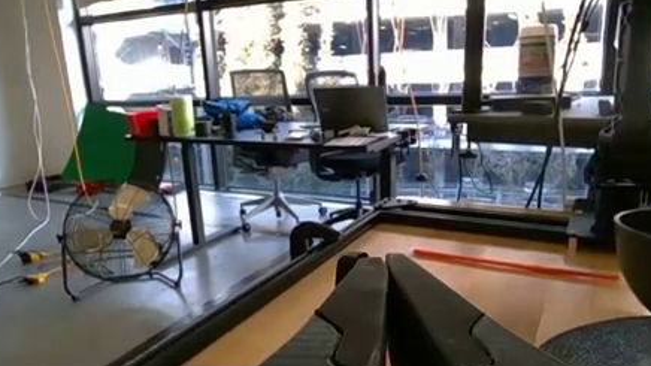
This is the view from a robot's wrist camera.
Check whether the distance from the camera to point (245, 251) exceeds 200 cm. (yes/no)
yes
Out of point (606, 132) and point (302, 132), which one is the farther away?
point (302, 132)
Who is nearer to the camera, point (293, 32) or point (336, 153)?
point (336, 153)
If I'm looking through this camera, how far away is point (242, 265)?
264 cm
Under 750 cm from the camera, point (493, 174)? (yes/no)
yes
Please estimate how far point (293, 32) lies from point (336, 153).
180 cm
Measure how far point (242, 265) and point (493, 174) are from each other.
165 cm
